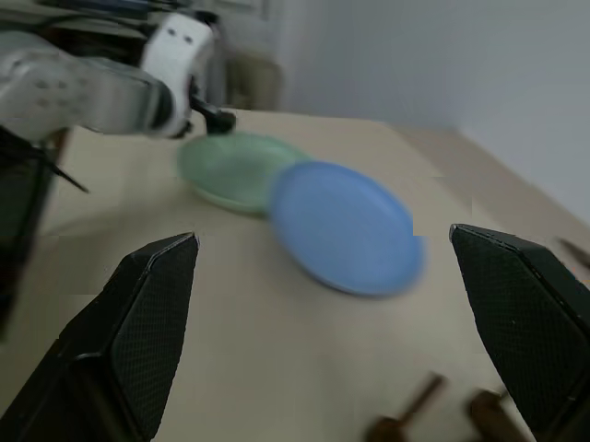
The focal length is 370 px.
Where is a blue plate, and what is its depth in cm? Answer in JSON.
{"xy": [361, 215], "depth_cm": 46.1}
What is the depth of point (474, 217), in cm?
53.8
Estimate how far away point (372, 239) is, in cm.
43.6
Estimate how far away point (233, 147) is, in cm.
53.7
